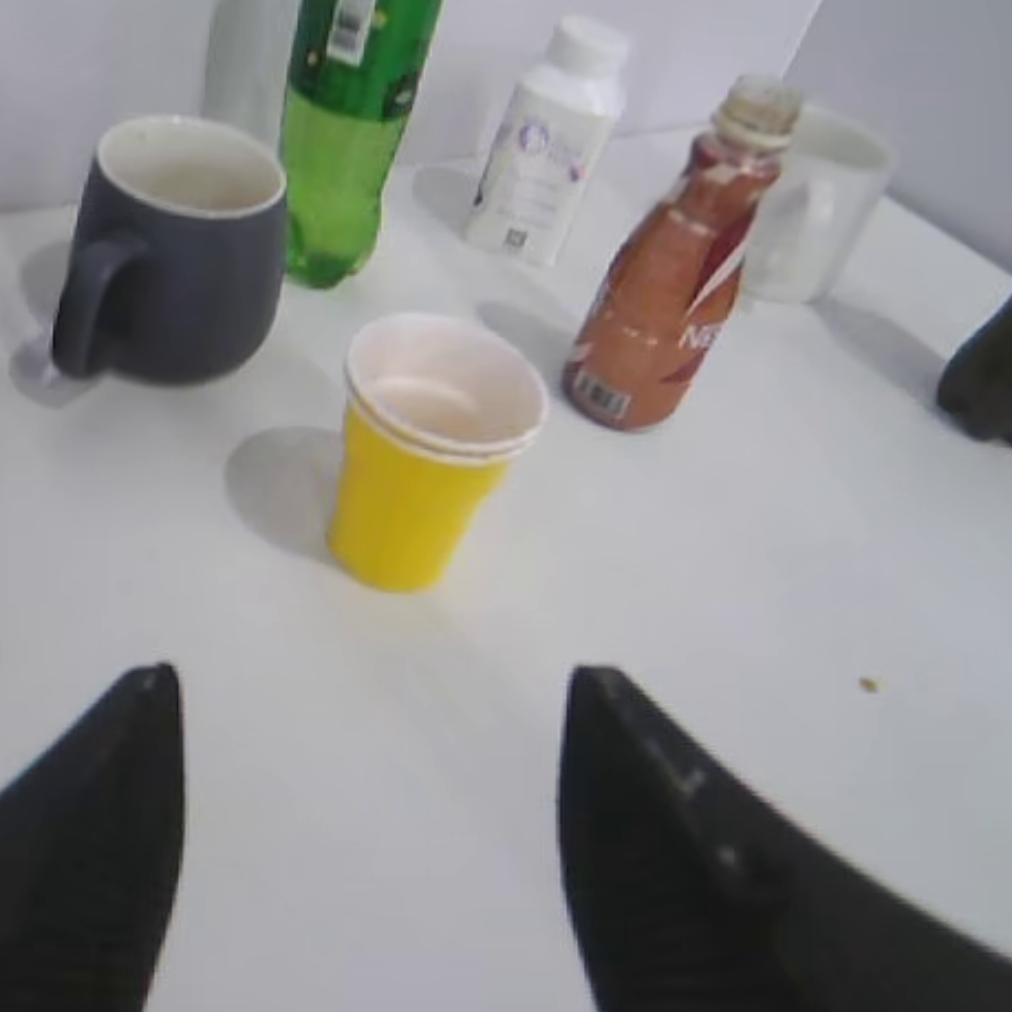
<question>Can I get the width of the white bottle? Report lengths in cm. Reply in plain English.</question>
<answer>Best guess: 5.3 centimetres.</answer>
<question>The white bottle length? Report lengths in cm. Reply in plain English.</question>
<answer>12.5 centimetres.</answer>
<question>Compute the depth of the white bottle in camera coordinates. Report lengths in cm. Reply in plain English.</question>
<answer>Looks like 56.2 centimetres.</answer>
